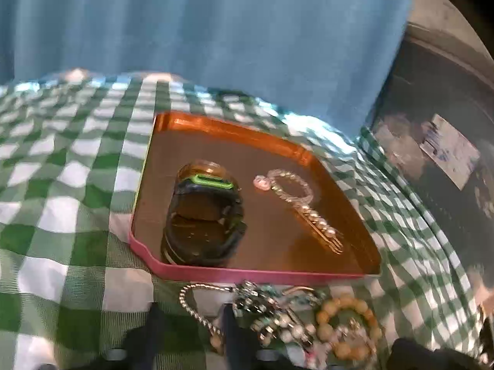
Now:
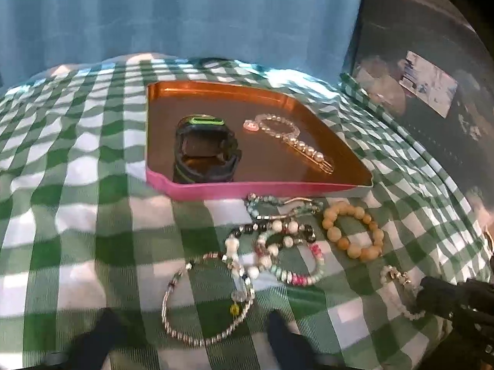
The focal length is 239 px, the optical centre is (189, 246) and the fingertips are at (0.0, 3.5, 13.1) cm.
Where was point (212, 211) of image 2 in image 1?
[199, 296]
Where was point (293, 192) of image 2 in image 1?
[294, 281]
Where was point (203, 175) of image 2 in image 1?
[195, 254]
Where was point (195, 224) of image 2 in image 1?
[175, 311]
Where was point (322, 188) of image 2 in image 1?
[327, 278]
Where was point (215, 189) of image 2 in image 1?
[206, 273]
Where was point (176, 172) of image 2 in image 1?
[164, 241]
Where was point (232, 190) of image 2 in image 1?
[225, 275]
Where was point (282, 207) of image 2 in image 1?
[279, 298]
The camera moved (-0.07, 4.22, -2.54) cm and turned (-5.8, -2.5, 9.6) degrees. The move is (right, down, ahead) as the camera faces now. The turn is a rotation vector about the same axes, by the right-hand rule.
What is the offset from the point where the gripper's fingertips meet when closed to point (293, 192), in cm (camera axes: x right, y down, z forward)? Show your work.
In image 1: (294, 281)
Lens distortion: too large to triangulate
Estimated depth ≈ 18.9 cm
Right of the camera ≈ 8.9 cm
Down from the camera ≈ -4.7 cm
From the fingertips = (right, down, depth) − fingertips = (8.9, -4.7, 18.9) − (0.0, 3.5, 13.1) = (8.9, -8.2, 5.8) cm
If I closed now, would that point be between the fingertips? no
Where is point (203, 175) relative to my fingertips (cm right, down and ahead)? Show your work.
In image 1: (195, 254)
Lens distortion: small
With the camera's turn undone = (195, 254) rotated by (5.8, 2.5, -9.6) degrees = (205, 228)
Shift in y = 228 − 175 = 53 px
Pixels from centre = 228 − 246 = -18 px
Depth = (focal length × move down − pixels from centre × move ahead) / shift = (239 × 4.22 − (-18) × (-2.54)) / 53 = (1008.58 − 45.72) / 53 = 962.86 / 53 = 18.2 cm
Right of the camera = (x − centre x) × depth / focal length = (203 − 189) × 18.2 / 239 = 1.1 cm
Down from the camera = (y − centre y) × depth / focal length = (175 − 246) × 18.2 / 239 = -5.4 cm
From the fingertips = (right, down, depth) − fingertips = (1.1, -5.4, 18.2) − (0.0, 3.5, 13.1) = (1.1, -8.9, 5.1) cm
If I closed now, would that point be between the fingertips? no
